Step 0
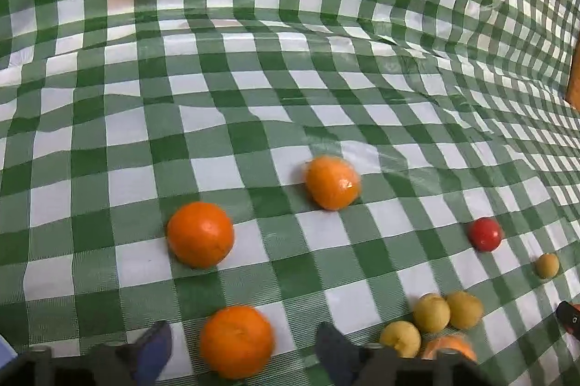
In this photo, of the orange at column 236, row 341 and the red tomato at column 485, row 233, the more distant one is the red tomato.
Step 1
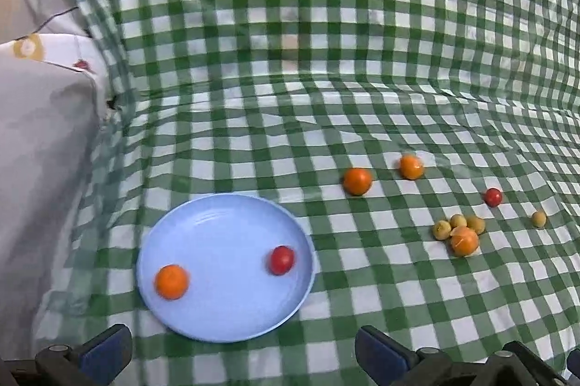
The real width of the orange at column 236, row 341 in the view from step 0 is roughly 3.8 centimeters.
